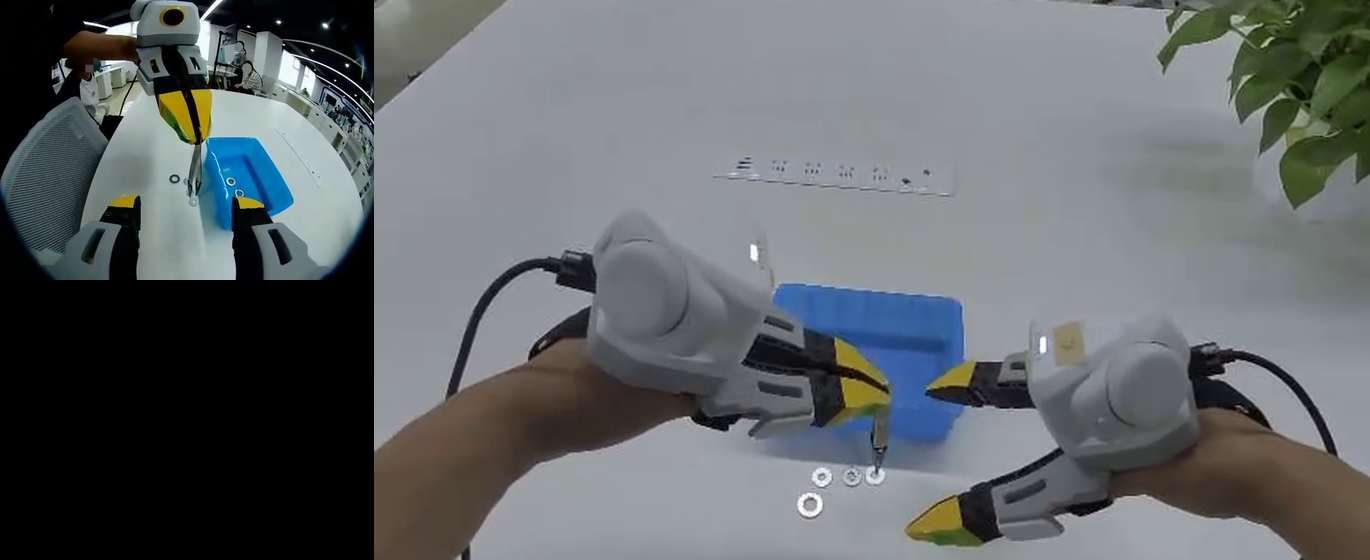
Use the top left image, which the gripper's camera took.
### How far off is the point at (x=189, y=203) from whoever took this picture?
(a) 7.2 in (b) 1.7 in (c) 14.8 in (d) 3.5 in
a

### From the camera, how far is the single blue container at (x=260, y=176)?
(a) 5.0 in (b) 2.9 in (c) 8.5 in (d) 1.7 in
c

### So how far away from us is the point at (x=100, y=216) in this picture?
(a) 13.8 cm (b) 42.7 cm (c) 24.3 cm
a

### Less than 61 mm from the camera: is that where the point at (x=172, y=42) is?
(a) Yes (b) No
b

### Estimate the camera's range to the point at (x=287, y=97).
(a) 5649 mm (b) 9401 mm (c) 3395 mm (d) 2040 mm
d

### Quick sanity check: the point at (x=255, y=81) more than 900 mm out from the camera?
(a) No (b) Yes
b

